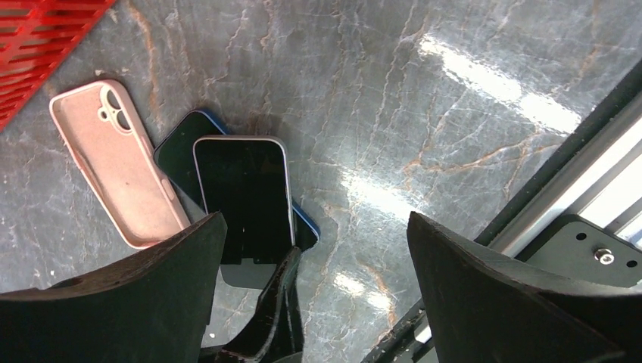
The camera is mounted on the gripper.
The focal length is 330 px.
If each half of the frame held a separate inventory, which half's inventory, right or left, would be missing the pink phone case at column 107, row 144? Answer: right
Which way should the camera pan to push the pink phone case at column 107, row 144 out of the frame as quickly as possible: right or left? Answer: right
